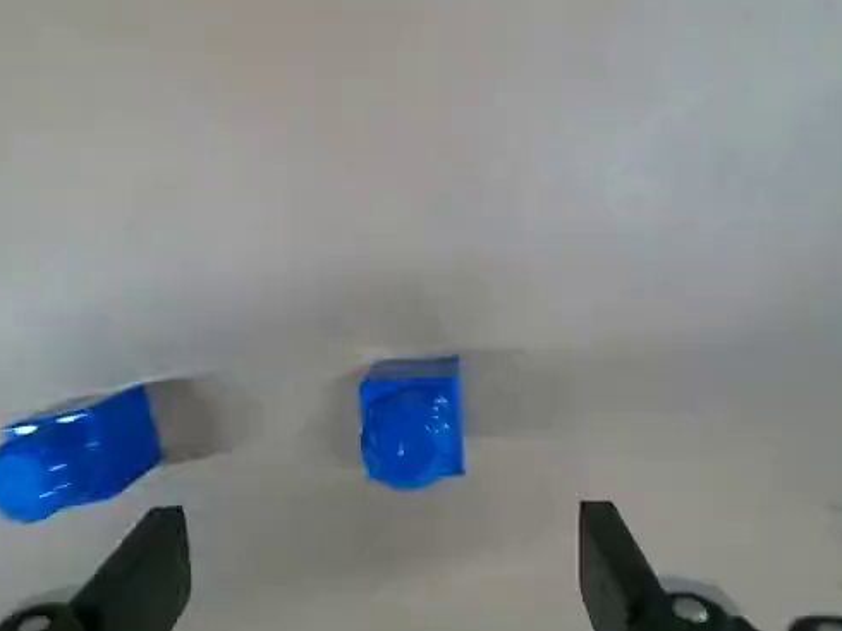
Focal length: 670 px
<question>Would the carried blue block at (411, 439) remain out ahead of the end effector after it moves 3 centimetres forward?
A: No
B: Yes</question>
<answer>B</answer>
